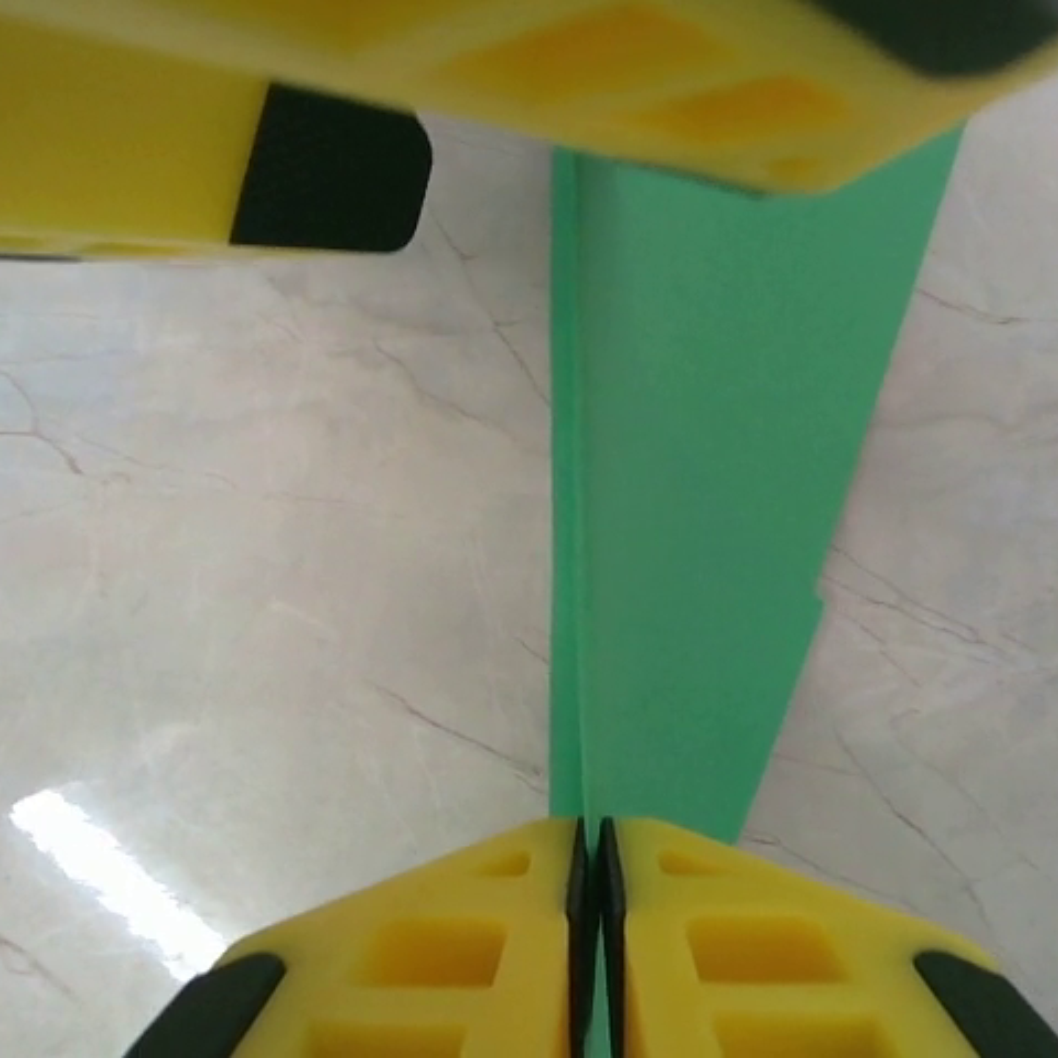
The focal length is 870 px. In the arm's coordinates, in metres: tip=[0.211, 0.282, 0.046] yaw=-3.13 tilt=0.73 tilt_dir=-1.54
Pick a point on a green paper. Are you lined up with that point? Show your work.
Green paper: pixel (728, 320)
Spot straight below the gripper: (601, 835)
Offset right in the image ≈ 0.023 m
Offset up in the image ≈ 0.085 m
Image right, in the arm's axes = (cos(yaw), sin(yaw)) = (cos(-3.13), sin(-3.13)) = (-1.000, -0.012)
Image up, in the arm's axes = (-sin(yaw), cos(yaw)) = (0.012, -1.000)
Move = offset right × image right + offset up × image up = 0.023 × (-1.000, -0.012) + 0.085 × (0.012, -1.000) = (-0.022, -0.085) m
New position = tip + move = (0.211, 0.282) + (-0.022, -0.085) = (0.189, 0.197) m
Distance to move = √((-0.022)² + (-0.085)²) = 0.088 m
Lined up (within 0.02 m)? 0.088 ≥ 0.02, so no
